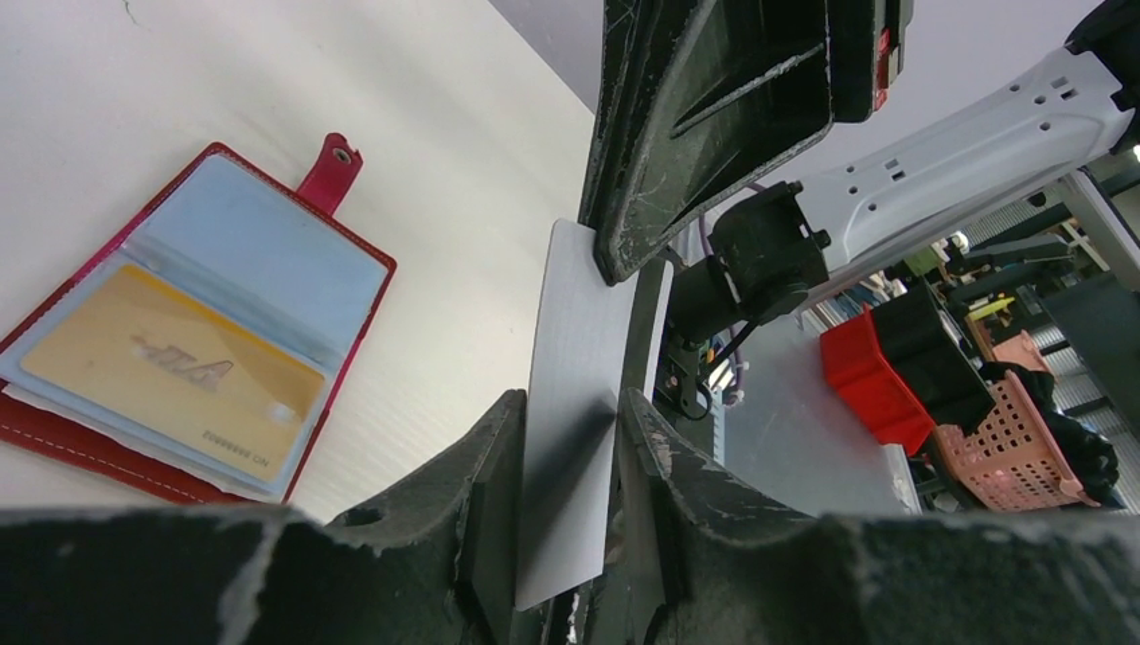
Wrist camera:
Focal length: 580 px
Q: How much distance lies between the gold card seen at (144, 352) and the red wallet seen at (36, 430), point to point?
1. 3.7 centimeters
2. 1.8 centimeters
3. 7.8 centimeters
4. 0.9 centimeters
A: 1
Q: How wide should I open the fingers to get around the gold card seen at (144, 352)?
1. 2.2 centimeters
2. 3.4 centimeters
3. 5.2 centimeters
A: 3
